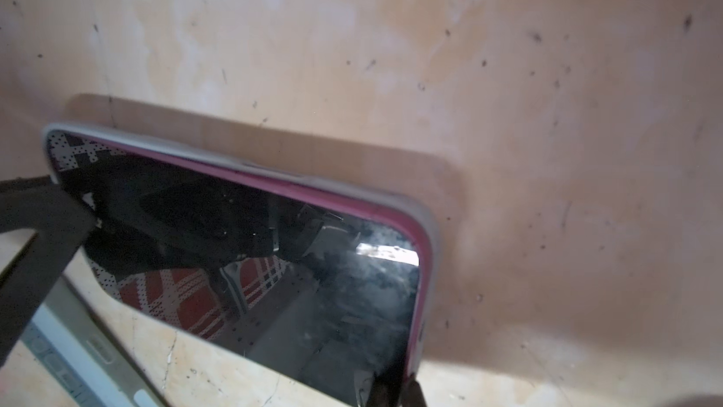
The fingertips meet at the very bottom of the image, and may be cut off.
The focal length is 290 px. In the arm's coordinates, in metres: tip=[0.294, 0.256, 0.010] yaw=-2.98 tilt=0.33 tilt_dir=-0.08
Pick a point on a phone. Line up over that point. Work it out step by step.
Phone: at (282, 264)
Where the gripper would land: (405, 367)
Error right in the image ≈ -0.038 m
Error up in the image ≈ 0.040 m
Image right, in the arm's axes = (cos(yaw), sin(yaw)) = (cos(-2.98), sin(-2.98)) = (-0.987, -0.161)
Image up, in the arm's axes = (-sin(yaw), cos(yaw)) = (0.161, -0.987)
Move = error right × image right + error up × image up = -0.038 × (-0.987, -0.161) + 0.040 × (0.161, -0.987) = (0.044, -0.033) m
Goal = tip + move = (0.294, 0.256) + (0.044, -0.033) = (0.338, 0.223) m
Distance to move = √(0.044² + (-0.033)²) = 0.055 m
Already lined up (within 0.02 m)? 0.055 ≥ 0.02, so no
